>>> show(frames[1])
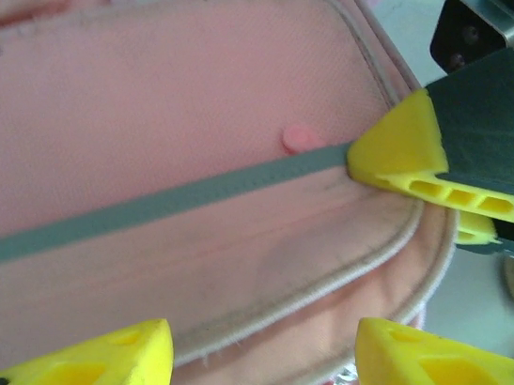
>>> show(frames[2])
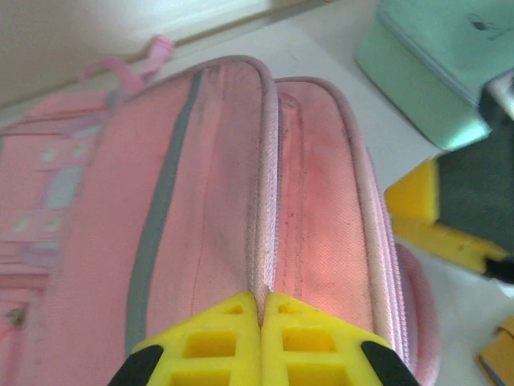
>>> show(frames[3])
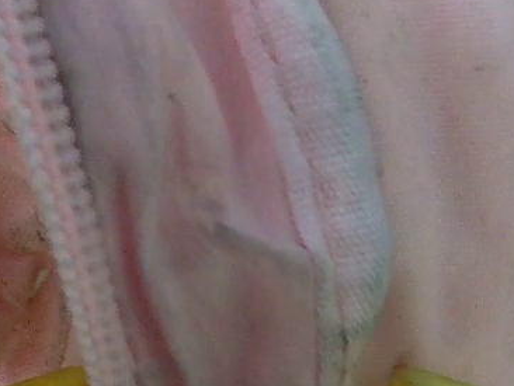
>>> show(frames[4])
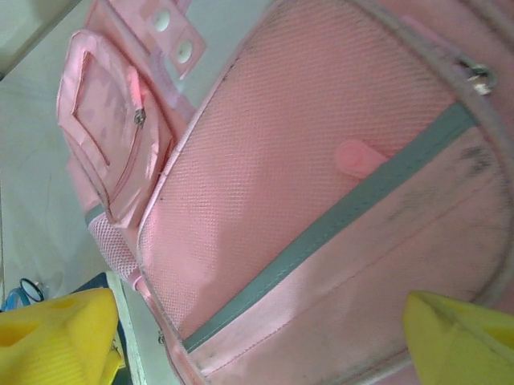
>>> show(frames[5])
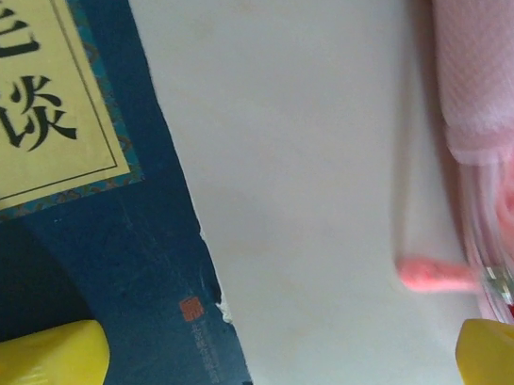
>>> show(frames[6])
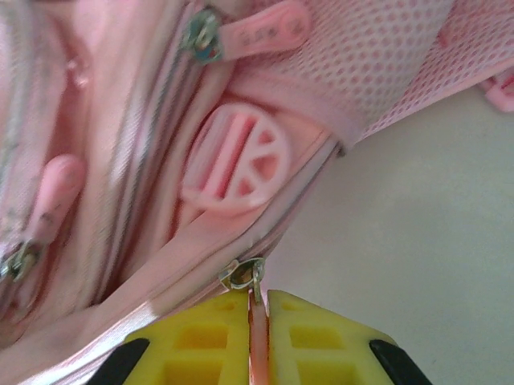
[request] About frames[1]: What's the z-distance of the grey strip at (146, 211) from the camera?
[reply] ~13.7 centimeters
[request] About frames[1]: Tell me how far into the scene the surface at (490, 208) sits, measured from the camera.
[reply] ~12.4 centimeters
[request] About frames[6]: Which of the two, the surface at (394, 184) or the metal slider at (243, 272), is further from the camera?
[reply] The surface at (394, 184)
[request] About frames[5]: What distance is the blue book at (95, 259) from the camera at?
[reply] ~9.9 centimeters
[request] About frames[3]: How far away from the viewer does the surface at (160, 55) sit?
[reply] ~7.5 centimeters
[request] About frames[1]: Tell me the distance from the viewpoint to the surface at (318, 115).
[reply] ~16.9 centimeters
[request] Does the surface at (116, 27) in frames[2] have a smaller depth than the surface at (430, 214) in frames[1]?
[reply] No
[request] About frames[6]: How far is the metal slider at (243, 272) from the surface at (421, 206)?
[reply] ~9.2 centimeters
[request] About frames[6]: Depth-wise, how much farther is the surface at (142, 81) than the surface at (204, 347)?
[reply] ~3.5 centimeters
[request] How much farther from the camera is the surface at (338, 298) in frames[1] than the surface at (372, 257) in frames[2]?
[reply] 3.6 centimeters
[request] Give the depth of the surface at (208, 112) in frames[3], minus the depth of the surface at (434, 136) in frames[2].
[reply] -35.2 centimeters
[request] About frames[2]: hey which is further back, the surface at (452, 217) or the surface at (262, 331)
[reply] The surface at (452, 217)
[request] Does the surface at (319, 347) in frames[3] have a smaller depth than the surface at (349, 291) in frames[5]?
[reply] Yes
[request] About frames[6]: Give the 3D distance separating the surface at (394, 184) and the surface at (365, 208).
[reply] ~1.7 centimeters
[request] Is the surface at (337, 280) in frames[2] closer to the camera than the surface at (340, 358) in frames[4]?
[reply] Yes
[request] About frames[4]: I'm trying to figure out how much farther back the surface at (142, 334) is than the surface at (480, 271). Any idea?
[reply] ~23.7 centimeters
